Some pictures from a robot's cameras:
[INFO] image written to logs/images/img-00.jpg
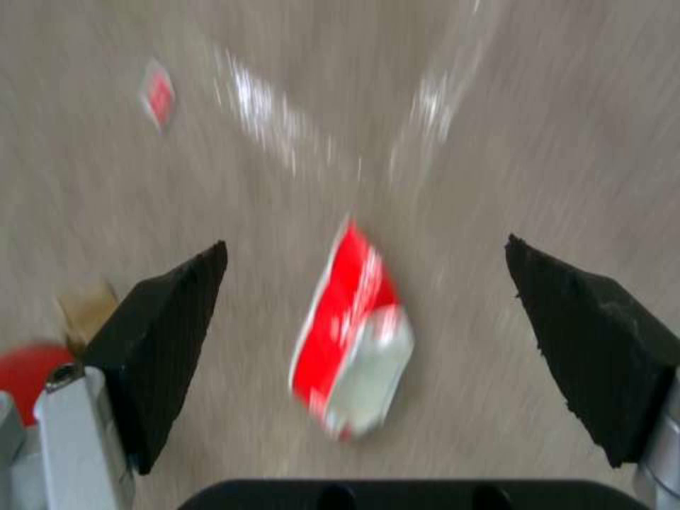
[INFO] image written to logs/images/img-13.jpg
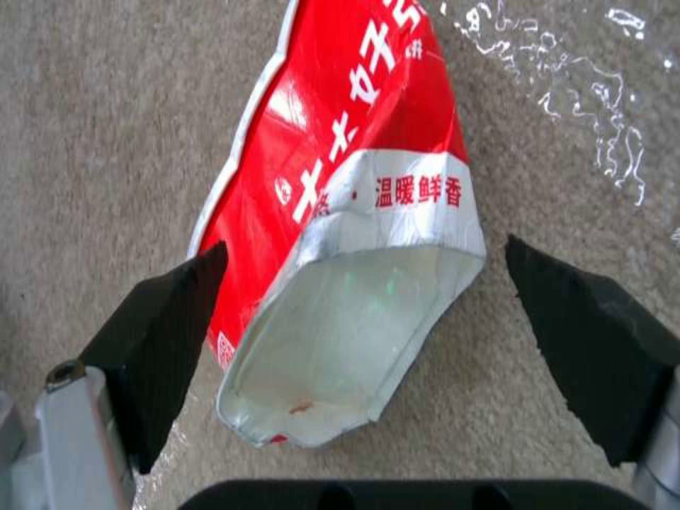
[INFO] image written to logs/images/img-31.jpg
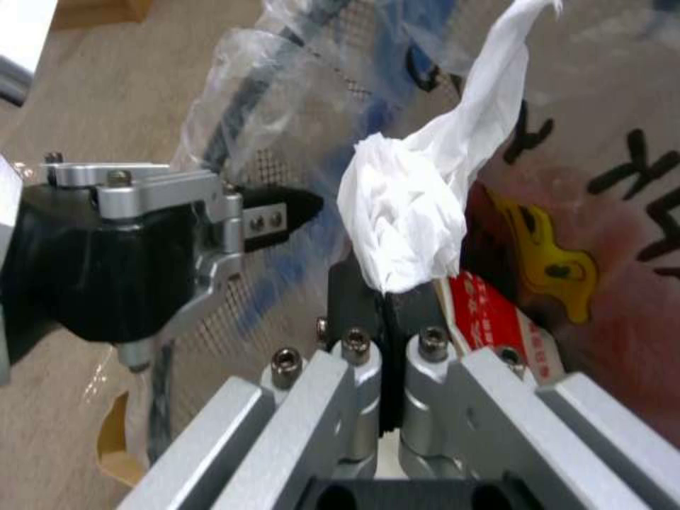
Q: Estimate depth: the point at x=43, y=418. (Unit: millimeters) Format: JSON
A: {"result_mm": 550}
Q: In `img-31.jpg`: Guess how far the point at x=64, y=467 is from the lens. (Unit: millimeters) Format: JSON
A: {"result_mm": 511}
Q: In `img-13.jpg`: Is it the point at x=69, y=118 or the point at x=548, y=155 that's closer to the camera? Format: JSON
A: {"result": "point at x=548, y=155"}
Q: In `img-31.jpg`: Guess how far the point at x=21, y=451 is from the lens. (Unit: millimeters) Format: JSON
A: {"result_mm": 533}
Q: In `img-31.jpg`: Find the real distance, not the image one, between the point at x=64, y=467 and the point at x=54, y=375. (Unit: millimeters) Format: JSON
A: {"result_mm": 131}
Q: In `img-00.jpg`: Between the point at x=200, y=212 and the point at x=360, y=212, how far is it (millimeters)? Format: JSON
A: {"result_mm": 236}
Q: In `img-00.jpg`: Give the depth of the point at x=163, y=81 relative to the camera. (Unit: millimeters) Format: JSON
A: {"result_mm": 502}
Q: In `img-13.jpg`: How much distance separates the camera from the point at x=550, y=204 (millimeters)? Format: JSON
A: {"result_mm": 134}
